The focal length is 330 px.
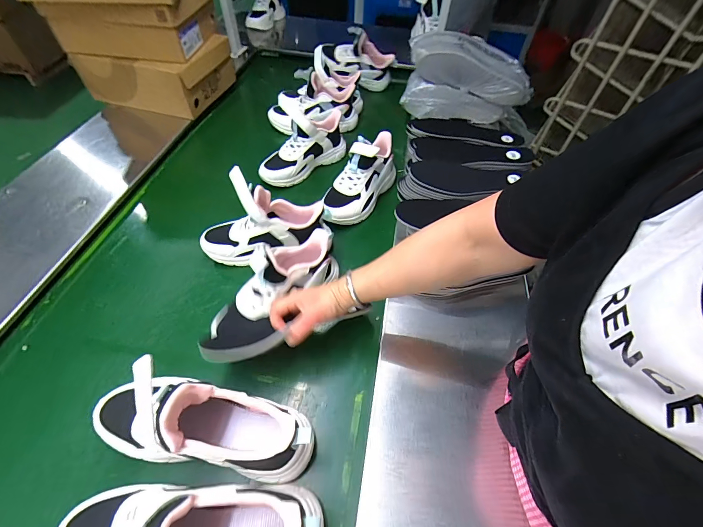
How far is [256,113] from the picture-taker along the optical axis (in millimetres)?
906

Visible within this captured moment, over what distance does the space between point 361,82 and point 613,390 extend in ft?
3.375

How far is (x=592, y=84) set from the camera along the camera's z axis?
4.267ft

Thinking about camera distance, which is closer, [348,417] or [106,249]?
[348,417]

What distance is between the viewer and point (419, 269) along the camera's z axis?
391mm

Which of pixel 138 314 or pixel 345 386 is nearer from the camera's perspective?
pixel 345 386

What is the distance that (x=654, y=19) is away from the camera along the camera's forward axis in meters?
1.103

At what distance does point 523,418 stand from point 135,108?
1083 mm

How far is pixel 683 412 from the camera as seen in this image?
151mm

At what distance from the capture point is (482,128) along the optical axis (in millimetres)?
850

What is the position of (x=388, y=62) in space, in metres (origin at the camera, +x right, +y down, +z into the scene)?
(0.116, -0.620, 1.019)

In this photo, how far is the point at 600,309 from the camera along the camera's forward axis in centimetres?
19.7

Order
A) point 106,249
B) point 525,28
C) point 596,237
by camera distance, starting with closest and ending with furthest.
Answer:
point 596,237
point 106,249
point 525,28

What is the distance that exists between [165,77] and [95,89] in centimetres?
22.4

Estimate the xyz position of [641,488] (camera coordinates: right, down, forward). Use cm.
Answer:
(14.5, 11.2, 16.5)

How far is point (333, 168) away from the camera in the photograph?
0.814 m

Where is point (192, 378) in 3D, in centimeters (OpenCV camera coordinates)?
(-22.5, 16.4, 47.0)

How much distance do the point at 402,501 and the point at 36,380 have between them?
0.528 m

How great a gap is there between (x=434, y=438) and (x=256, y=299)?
1.007ft

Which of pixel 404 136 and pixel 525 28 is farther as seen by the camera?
pixel 525 28

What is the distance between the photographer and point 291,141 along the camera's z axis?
0.732 meters

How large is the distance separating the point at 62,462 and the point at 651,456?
1.943ft

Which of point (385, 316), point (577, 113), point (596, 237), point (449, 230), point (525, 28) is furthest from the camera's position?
point (525, 28)
